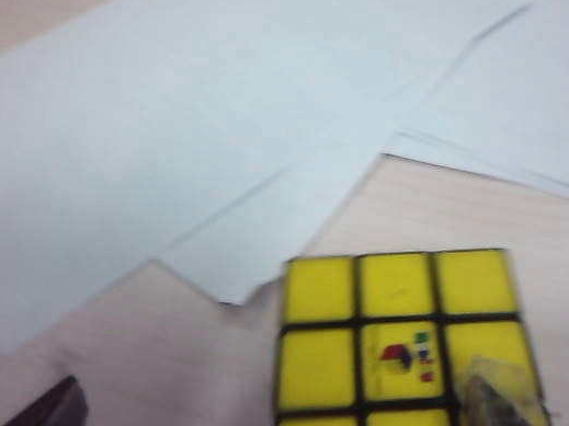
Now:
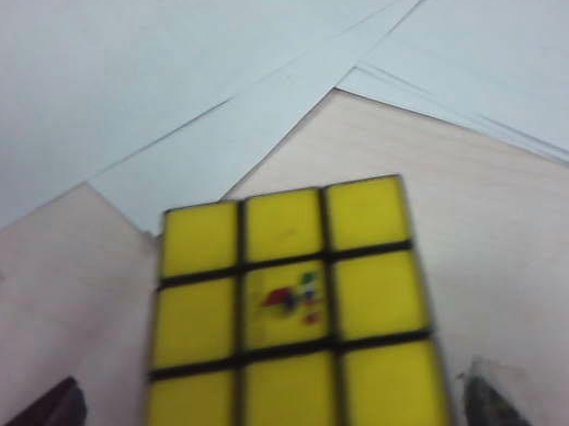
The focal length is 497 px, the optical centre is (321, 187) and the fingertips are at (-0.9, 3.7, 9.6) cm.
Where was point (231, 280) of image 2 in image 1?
[349, 331]
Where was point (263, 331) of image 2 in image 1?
[382, 384]
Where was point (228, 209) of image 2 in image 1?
[344, 264]
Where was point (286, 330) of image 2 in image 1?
[403, 385]
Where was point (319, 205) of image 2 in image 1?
[429, 269]
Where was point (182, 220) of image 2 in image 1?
[303, 270]
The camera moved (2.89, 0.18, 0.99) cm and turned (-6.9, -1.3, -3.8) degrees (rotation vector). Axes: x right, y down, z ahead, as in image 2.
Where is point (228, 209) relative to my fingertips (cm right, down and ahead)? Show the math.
Same point in image 1: (344, 264)
Lens distortion: small
Corrected for the turn = (344, 264) rotated by (6.9, 1.3, 3.8) degrees = (352, 205)
Disparity in x = 352 - 228 = 124 px
Pixels from centre = 352 - 321 = 31 px
Depth = (focal length · move right - pixels from centre · move ahead) / disparity = (497 · 2.89 - 31 · 0.99) / 124 = (1436.33 - 30.69) / 124 = 1405.64 / 124 = 11.3 cm
Right of the camera = (x - centre x) · depth / focal length = (228 - 321) · 11.3 / 497 = -2.1 cm
Down from the camera = (y - centre y) · depth / focal length = (209 - 187) · 11.3 / 497 = 0.5 cm
Offset = (right, down, depth) - fingertips = (-2.1, 0.5, 11.3) - (-0.9, 3.7, 9.6) = (-1.2, -3.2, 1.7) cm
Between the fingers? no
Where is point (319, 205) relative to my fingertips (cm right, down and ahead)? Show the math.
Same point in image 1: (429, 269)
Lens distortion: small
Corrected for the turn = (429, 269) rotated by (6.9, 1.3, 3.8) degrees = (436, 216)
Disparity in x = 436 - 319 = 117 px
Pixels from centre = 436 - 321 = 115 px
Depth = (focal length · move right - pixels from centre · move ahead) / disparity = (497 · 2.89 - 115 · 0.99) / 117 = (1436.33 - 113.85) / 117 = 1322.48 / 117 = 11.3 cm
Right of the camera = (x - centre x) · depth / focal length = (319 - 321) · 11.3 / 497 = 0.0 cm
Down from the camera = (y - centre y) · depth / focal length = (205 - 187) · 11.3 / 497 = 0.4 cm
Offset = (right, down, depth) - fingertips = (0.0, 0.4, 11.3) - (-0.9, 3.7, 9.6) = (0.9, -3.3, 1.7) cm
Between the fingers? no
